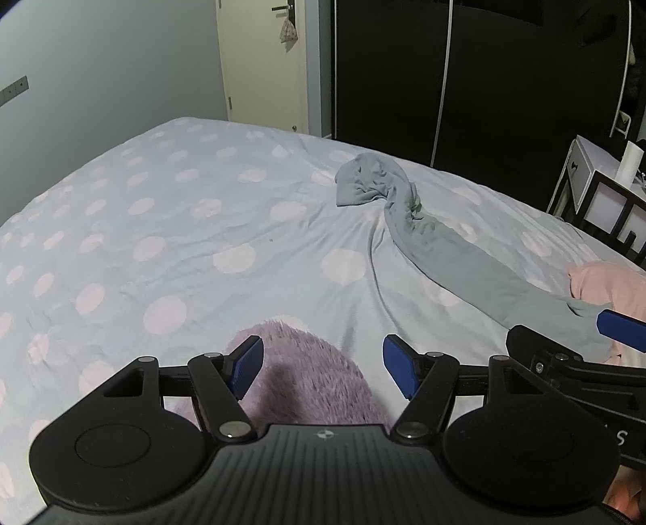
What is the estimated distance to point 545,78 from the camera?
0.887m

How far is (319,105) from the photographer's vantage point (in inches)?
68.09

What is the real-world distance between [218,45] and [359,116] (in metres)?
1.342

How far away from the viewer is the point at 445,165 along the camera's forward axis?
1.533 metres

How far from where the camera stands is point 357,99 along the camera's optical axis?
1626 millimetres

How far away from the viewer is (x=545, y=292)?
0.386 m

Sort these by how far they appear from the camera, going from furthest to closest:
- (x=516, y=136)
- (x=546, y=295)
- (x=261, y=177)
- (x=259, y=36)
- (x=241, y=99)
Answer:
(x=241, y=99)
(x=259, y=36)
(x=516, y=136)
(x=261, y=177)
(x=546, y=295)

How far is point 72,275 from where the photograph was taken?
44.7cm

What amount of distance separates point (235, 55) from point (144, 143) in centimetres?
141.9

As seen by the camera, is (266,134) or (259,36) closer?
(266,134)

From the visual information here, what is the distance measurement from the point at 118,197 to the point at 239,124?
52.1cm

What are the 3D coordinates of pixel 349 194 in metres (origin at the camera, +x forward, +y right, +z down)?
(0.586, 0.049, -0.146)

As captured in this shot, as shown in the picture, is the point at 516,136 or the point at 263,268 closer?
the point at 263,268

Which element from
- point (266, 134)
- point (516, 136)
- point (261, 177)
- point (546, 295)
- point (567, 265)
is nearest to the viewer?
point (546, 295)

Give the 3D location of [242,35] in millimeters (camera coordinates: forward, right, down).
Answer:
(1639, -597, -1684)

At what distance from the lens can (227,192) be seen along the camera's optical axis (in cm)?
62.5

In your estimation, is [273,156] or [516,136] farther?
[516,136]

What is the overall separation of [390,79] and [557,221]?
1.300m

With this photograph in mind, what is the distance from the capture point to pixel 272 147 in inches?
31.34

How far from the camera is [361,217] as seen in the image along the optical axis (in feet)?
1.767

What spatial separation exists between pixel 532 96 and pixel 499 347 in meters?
1.343

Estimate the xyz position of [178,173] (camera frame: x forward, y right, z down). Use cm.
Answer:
(71.0, -39.3, -25.3)

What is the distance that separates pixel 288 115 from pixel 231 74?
65.7 centimetres
